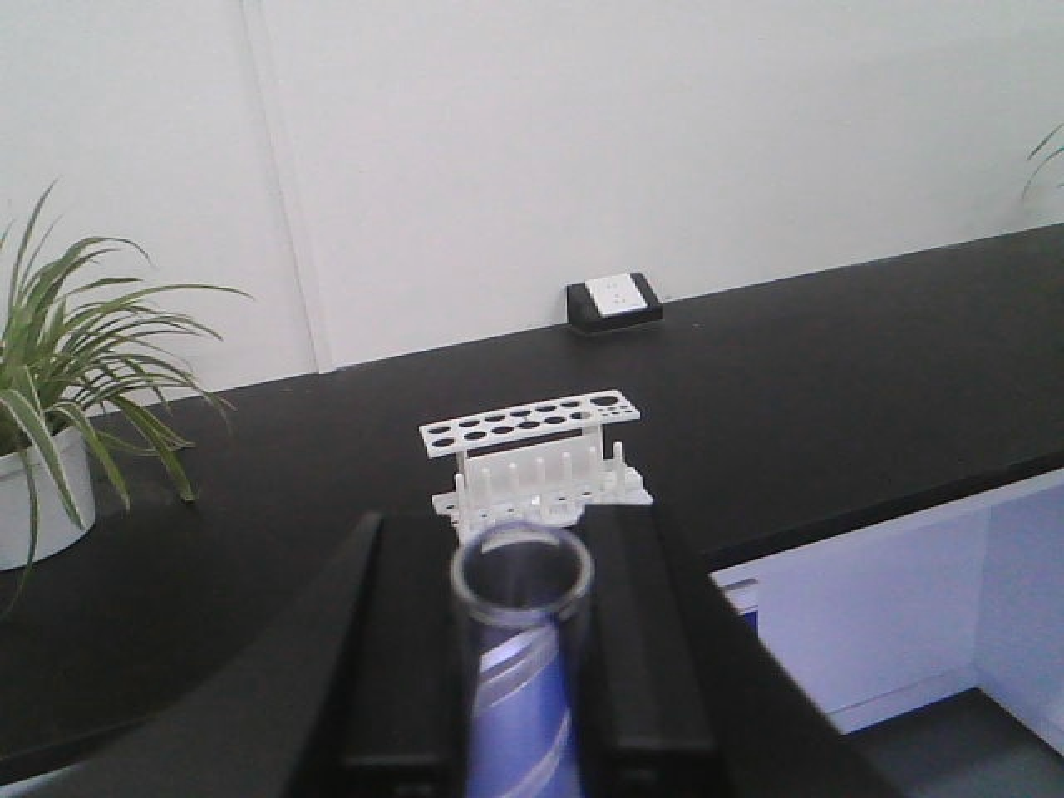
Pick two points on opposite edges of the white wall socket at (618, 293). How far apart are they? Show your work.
Real span ≈ 8.3 cm
Edge pixels: (592, 299), (638, 289)
Span in pixels = √((638 - 592)² + (299 - 289)²) = 47 px
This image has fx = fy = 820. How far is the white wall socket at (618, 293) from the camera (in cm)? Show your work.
Distance from the camera = focal length · real span / span in pixels = 820 · 8.3 / 47 = 144.8 cm
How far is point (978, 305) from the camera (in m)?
1.32
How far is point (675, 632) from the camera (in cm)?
9.0
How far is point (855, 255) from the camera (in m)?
1.62
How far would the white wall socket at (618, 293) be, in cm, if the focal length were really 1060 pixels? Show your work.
Distance from the camera = focal length · real span / span in pixels = 1060 · 8.3 / 47 = 187.2 cm
